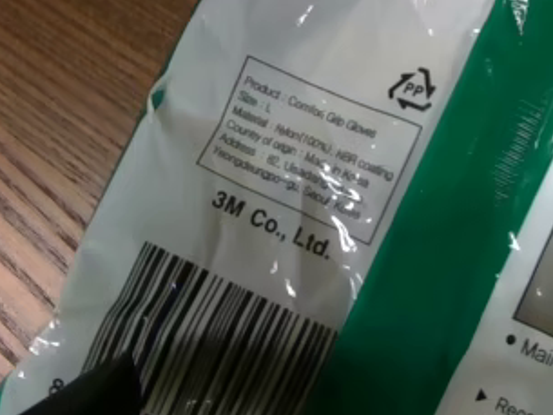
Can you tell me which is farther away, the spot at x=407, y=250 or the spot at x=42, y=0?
The spot at x=42, y=0
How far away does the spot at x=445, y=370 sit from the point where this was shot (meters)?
0.098 metres
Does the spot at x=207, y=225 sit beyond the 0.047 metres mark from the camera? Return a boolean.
True
